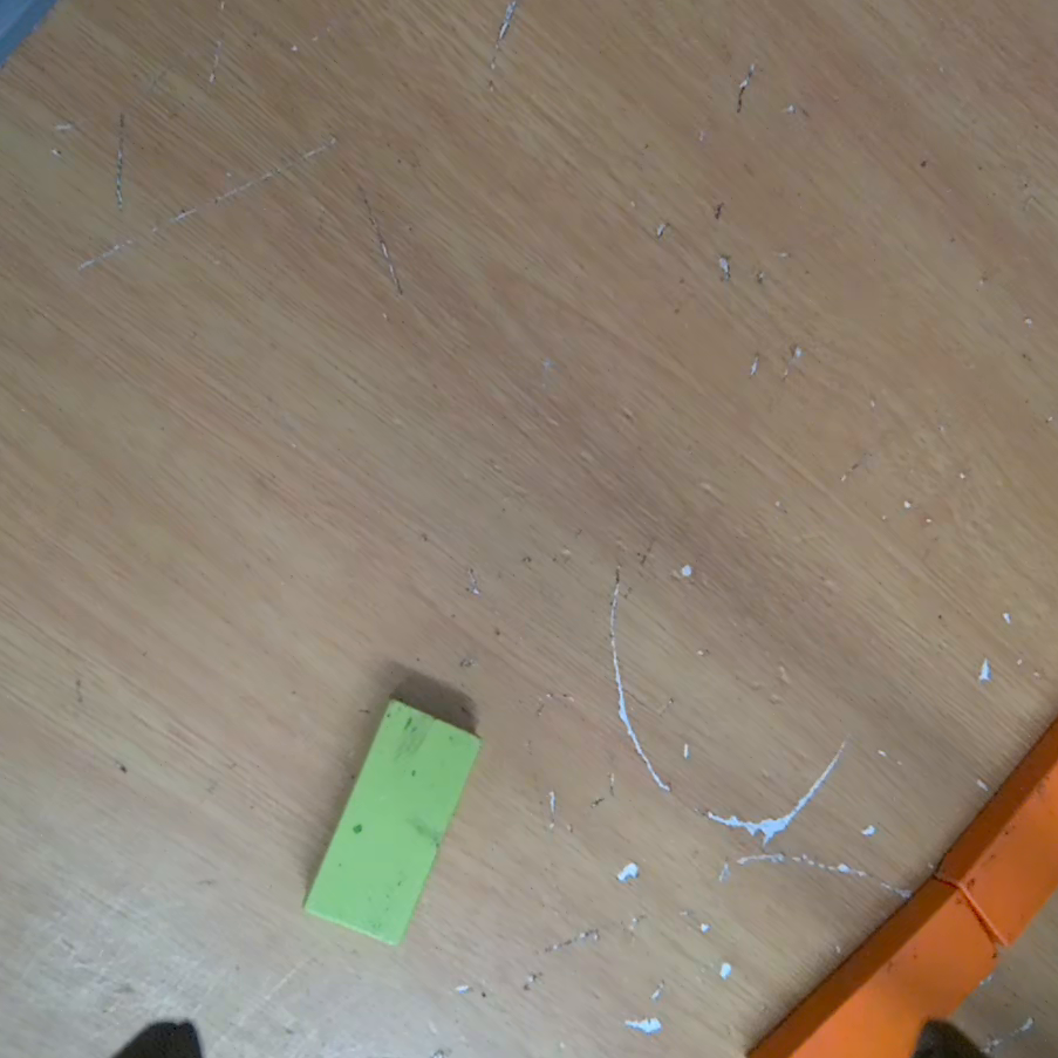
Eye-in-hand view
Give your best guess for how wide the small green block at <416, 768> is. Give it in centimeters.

Looks like 2.9 centimeters.

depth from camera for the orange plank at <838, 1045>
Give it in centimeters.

Looks like 25.9 centimeters.

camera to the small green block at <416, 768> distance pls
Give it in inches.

The depth is 9.1 inches.

